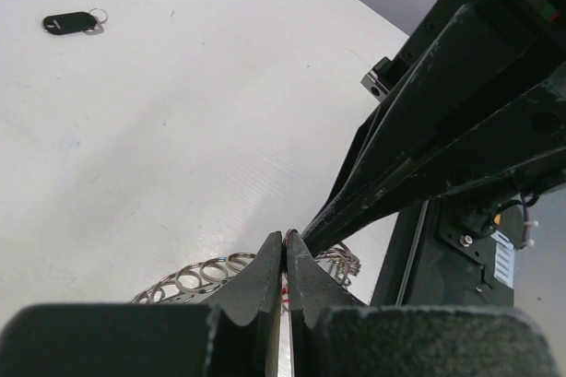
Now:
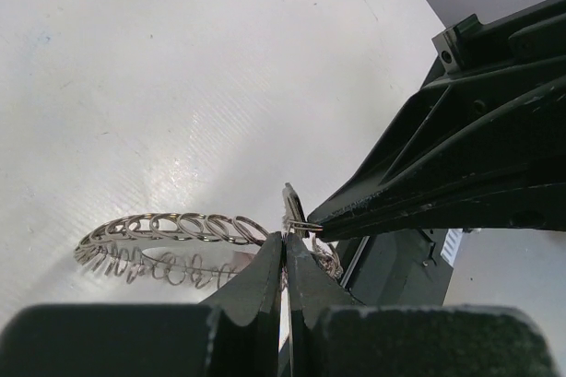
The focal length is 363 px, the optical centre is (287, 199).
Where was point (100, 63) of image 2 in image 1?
[122, 154]
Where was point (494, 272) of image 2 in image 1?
[565, 287]
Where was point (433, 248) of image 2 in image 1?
[484, 271]
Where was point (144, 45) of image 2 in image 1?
[159, 132]
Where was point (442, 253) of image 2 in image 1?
[496, 274]
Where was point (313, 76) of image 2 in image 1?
[319, 128]
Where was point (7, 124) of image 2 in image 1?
[49, 221]
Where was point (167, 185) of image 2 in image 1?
[194, 251]
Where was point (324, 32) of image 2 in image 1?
[321, 88]
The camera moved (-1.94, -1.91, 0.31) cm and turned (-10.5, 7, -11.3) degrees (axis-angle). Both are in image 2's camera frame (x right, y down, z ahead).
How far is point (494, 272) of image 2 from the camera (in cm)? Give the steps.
In image 1: (565, 287)
Lens distortion: small
With the camera's turn undone = (565, 287) rotated by (10.5, -7, 11.3) degrees = (479, 258)
Shift in x = 479 - 494 = -15 px
Pixels from centre = 479 - 287 = 192 px
Depth = (focal length * move right - pixels from centre * move ahead) / shift = (363 * (-1.94) - 192 * 0.31) / (-15) = (-704.22 - 59.52) / (-15) = -763.74 / (-15) = 50.9 cm
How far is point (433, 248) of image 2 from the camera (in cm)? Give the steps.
In image 1: (484, 271)
Lens distortion: small
With the camera's turn undone = (484, 271) rotated by (10.5, -7, 11.3) degrees = (416, 232)
Shift in x = 416 - 433 = -17 px
Pixels from centre = 416 - 287 = 129 px
Depth = (focal length * move right - pixels from centre * move ahead) / shift = (363 * (-1.94) - 129 * 0.31) / (-17) = (-704.22 - 39.99) / (-17) = -744.21 / (-17) = 43.8 cm
